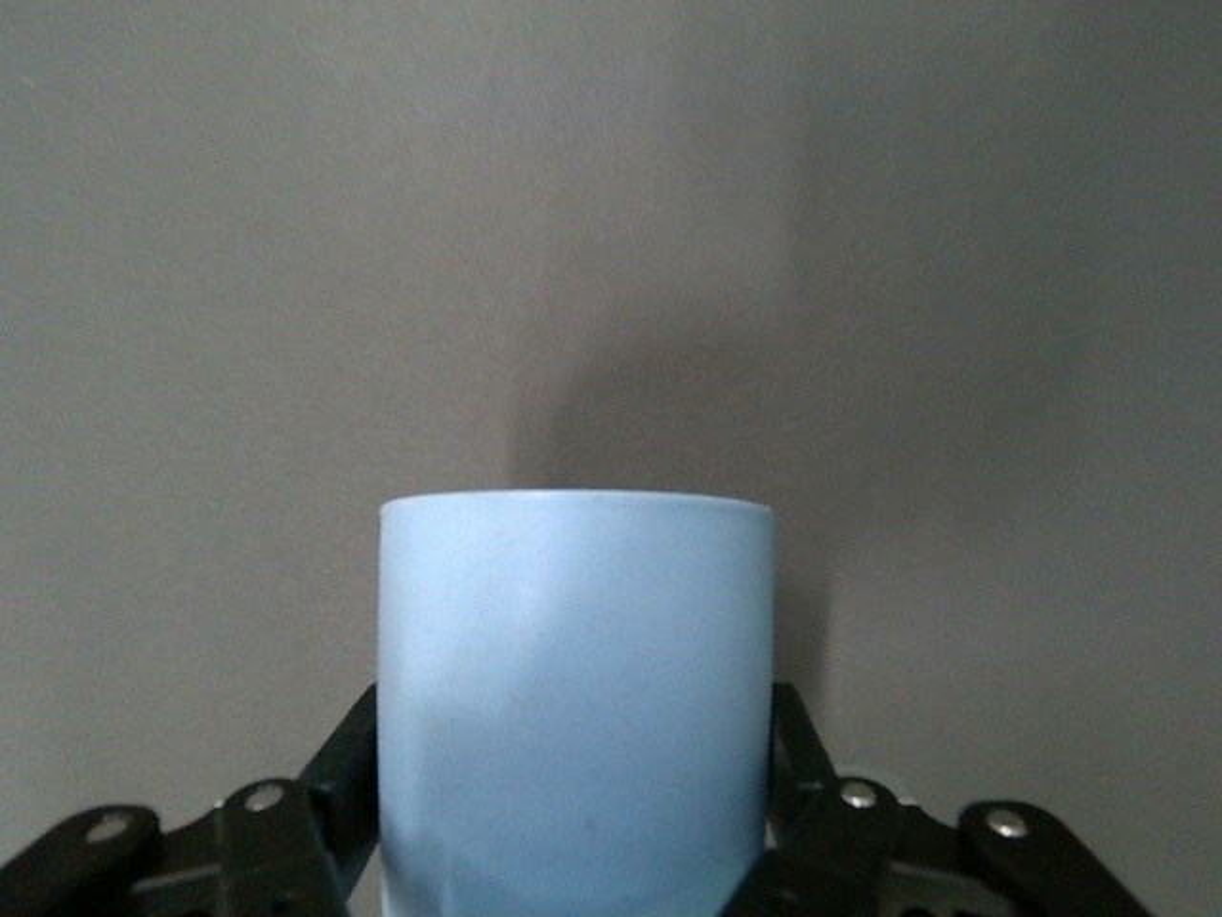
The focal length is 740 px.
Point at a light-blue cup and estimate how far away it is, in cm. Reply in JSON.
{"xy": [575, 640], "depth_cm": 10.0}
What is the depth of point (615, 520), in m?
0.10
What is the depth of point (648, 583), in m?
0.10
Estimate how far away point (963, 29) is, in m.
0.20
